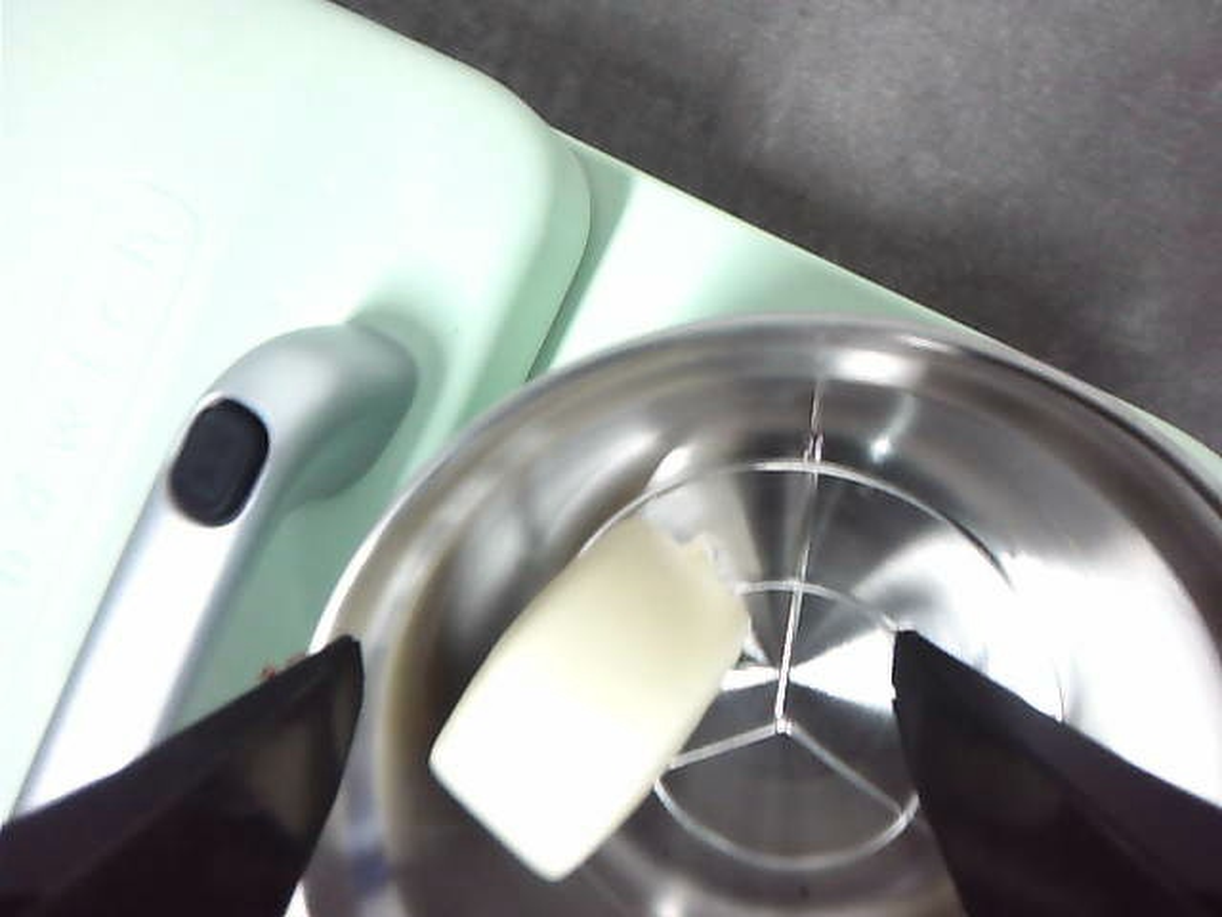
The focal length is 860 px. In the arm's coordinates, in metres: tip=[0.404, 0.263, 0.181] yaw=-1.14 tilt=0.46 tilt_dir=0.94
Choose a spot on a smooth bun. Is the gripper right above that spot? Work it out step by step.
Smooth bun: at (590, 700)
Spot straight below the gripper: (657, 639)
Gap right in the image ≈ -0.011 m
Gap up in the image ≈ -0.009 m
Image right, in the arm's axes = (cos(yaw), sin(yaw)) = (cos(-1.14), sin(-1.14)) = (0.418, -0.909)
Image up, in the arm's axes = (-sin(yaw), cos(yaw)) = (0.909, 0.418)
Move = gap right × image right + gap up × image up = -0.011 × (0.418, -0.909) + (-0.009) × (0.909, 0.418) = (-0.013, 0.006) m
New position = tip + move = (0.404, 0.263) + (-0.013, 0.006) = (0.391, 0.269) m
Length of the move = √((-0.013)² + 0.006²) = 0.014 m
Lined up (within 0.02 m)? 0.014 < 0.02, so yes
